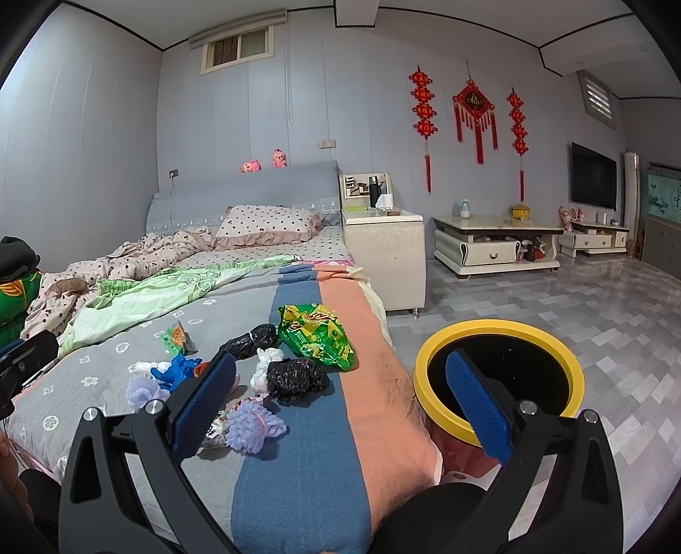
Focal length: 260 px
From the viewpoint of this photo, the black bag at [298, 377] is 0.32 m away.
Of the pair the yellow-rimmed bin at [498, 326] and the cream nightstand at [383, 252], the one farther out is the cream nightstand.
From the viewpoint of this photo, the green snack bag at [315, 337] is 0.43 m away.
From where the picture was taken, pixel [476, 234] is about 1.95 m away.
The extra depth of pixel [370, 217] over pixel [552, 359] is 1.15 m.
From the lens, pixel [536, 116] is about 2.10 m away.
